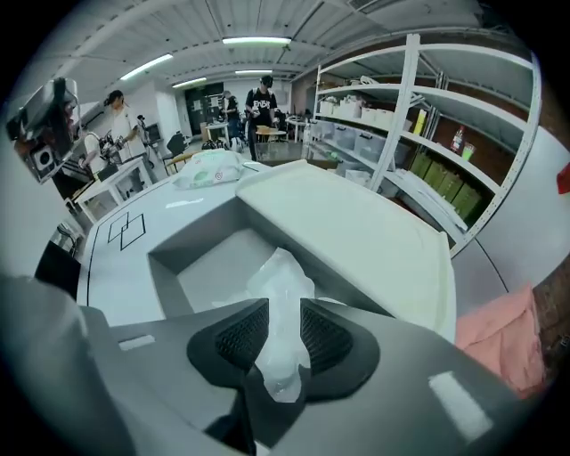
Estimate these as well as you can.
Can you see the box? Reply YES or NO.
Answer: YES
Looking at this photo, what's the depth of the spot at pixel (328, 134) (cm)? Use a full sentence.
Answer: The distance between the camera and the spot at pixel (328, 134) comes out to 188.6 centimetres.
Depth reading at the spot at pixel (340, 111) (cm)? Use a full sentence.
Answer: Along the camera's viewing axis, the spot at pixel (340, 111) is 151.3 centimetres out.
